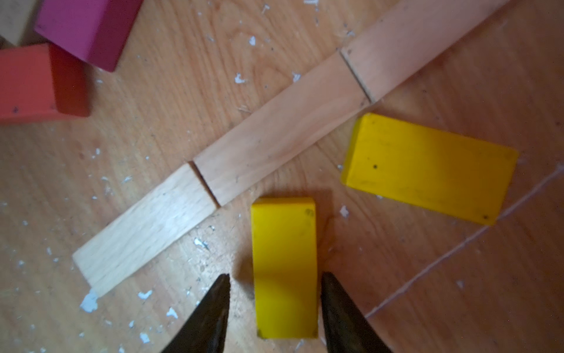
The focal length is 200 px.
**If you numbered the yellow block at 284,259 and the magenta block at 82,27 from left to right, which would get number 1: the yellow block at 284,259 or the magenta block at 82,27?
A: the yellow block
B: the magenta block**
B

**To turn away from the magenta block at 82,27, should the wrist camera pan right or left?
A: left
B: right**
B

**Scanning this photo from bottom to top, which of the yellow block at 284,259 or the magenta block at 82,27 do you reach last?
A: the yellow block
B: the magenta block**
B

